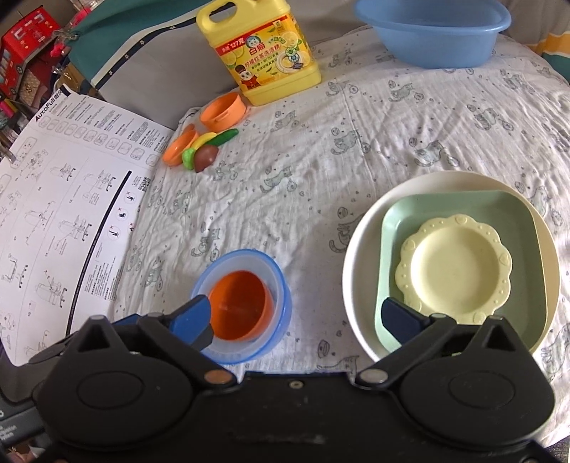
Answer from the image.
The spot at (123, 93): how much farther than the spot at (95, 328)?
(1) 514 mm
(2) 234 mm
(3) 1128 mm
(1) 514 mm

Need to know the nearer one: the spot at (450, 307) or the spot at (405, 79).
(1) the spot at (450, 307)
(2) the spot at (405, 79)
(1) the spot at (450, 307)

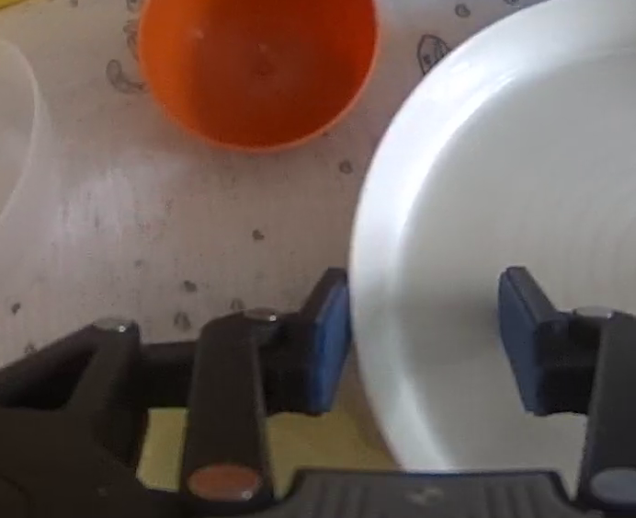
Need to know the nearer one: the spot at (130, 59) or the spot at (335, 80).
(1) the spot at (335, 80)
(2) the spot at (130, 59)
(1) the spot at (335, 80)

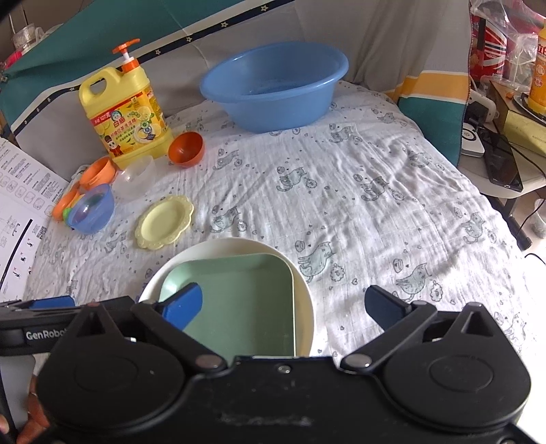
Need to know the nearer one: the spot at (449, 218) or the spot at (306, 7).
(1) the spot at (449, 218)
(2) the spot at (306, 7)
(1) the spot at (449, 218)

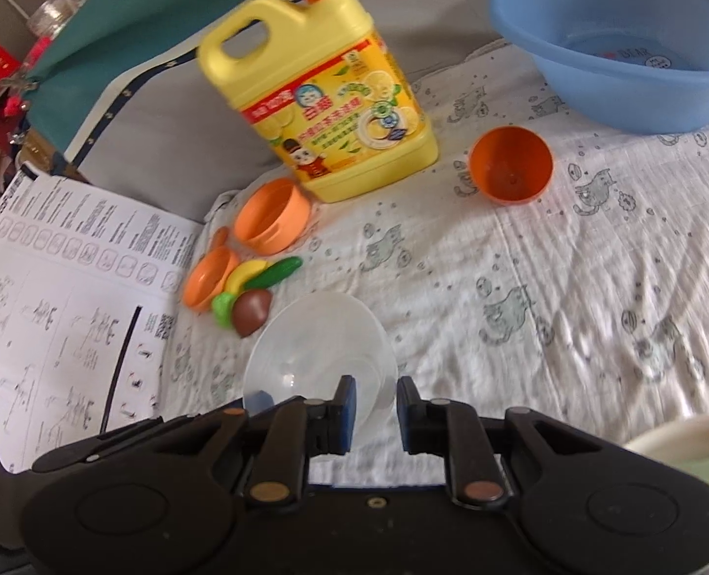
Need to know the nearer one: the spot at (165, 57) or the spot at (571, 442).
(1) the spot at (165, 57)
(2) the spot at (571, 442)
(2) the spot at (571, 442)

